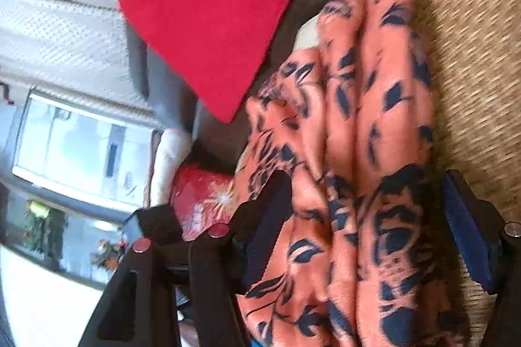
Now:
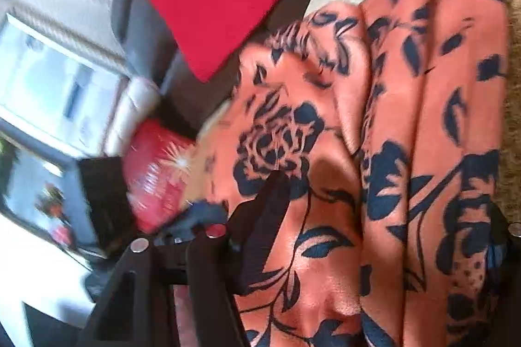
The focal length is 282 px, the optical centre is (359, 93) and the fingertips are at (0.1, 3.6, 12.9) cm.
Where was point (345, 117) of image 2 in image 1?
[309, 152]
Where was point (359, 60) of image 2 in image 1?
[316, 102]
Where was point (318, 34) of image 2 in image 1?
[287, 83]
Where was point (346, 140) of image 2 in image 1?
[311, 170]
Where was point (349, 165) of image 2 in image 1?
[316, 190]
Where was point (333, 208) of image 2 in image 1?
[309, 224]
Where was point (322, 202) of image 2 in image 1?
[302, 220]
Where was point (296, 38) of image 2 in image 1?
[275, 88]
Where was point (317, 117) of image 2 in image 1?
[293, 154]
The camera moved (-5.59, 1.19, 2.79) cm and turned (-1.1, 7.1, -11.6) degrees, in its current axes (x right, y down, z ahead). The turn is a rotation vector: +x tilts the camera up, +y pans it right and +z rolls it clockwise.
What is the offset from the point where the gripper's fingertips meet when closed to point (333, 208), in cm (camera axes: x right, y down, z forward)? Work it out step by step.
Match in image 1: (309, 224)
Lens distortion: too large to triangulate
Estimated depth: about 11.5 cm
Right of the camera: about -1.2 cm
Down from the camera: about 5.0 cm
Offset = (right, down, depth) - fingertips = (-1.2, 5.0, 11.5) - (0.1, 3.6, 12.9) = (-1.3, 1.4, -1.4) cm
Between the fingers? yes
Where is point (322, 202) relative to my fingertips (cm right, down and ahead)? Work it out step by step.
Match in image 1: (302, 220)
Lens distortion: too large to triangulate
Estimated depth: about 11.7 cm
Right of the camera: about -1.6 cm
Down from the camera: about 4.8 cm
Offset = (right, down, depth) - fingertips = (-1.6, 4.8, 11.7) - (0.1, 3.6, 12.9) = (-1.7, 1.2, -1.2) cm
Between the fingers? yes
